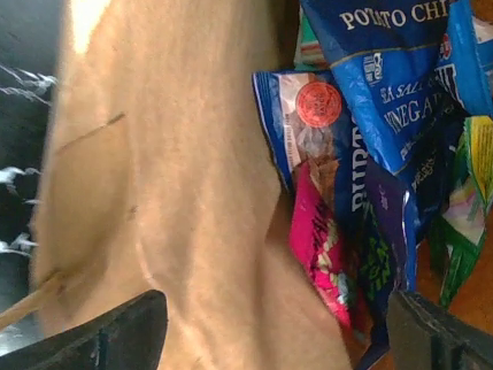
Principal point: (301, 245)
- Report the vector from the camera to the glossy blue foil packet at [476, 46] as three numbers in cm, with axes x right, y down, z forward.
= (9.4, -10.7, 24.1)
